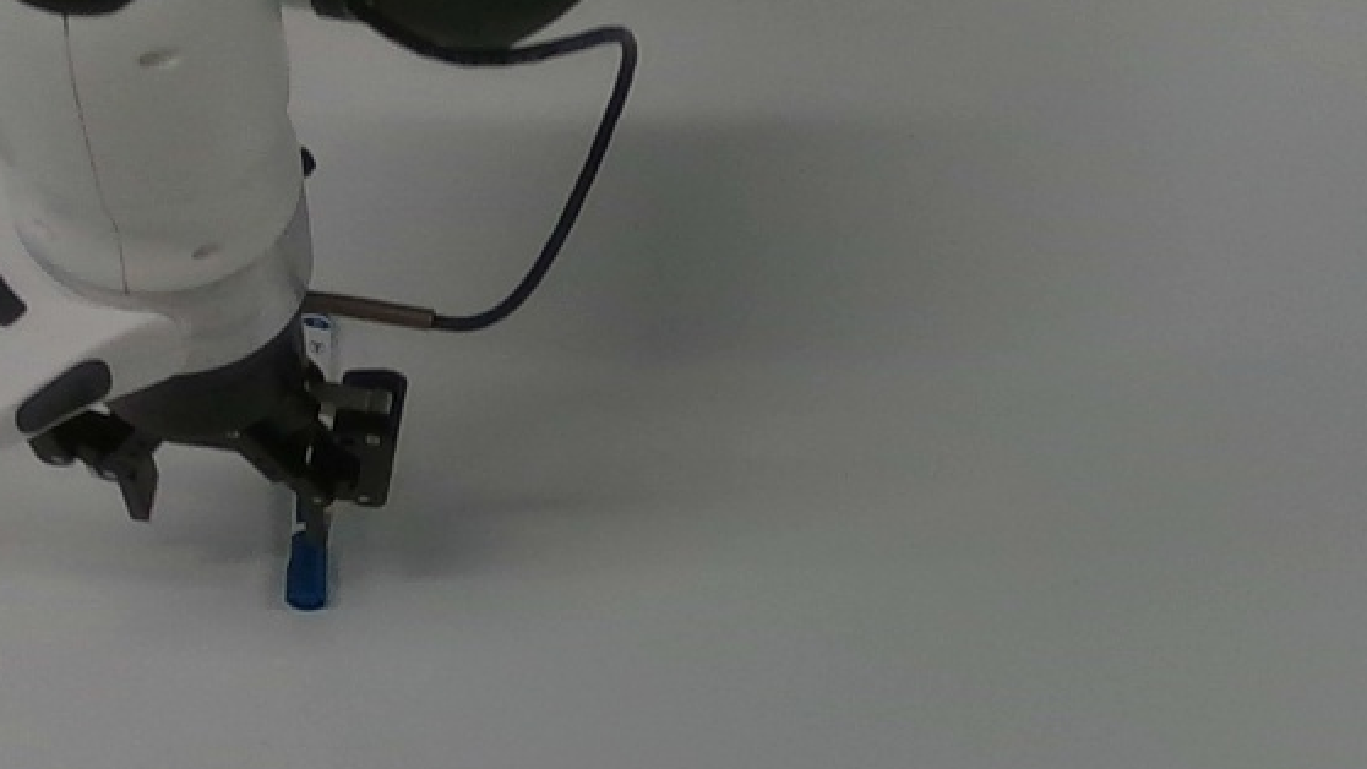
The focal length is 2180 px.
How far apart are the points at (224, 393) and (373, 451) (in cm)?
8.0
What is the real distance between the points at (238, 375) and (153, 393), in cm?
2.9
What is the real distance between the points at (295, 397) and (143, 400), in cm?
6.0
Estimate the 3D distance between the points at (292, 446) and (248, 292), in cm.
14.5
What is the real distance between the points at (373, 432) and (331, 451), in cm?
5.6
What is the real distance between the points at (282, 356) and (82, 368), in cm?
8.8
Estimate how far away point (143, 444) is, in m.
0.789
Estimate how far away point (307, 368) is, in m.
0.764
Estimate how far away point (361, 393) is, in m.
0.779
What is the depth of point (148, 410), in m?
0.727
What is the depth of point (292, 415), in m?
0.772
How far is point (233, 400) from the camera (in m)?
0.725
